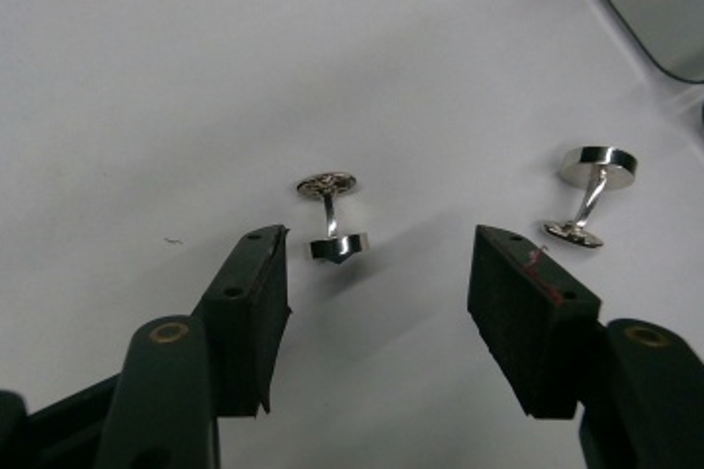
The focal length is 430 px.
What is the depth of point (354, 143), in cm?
12.9
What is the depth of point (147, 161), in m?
0.13
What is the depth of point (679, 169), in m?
0.13
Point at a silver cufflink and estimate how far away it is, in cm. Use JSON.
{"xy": [599, 169], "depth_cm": 11.3}
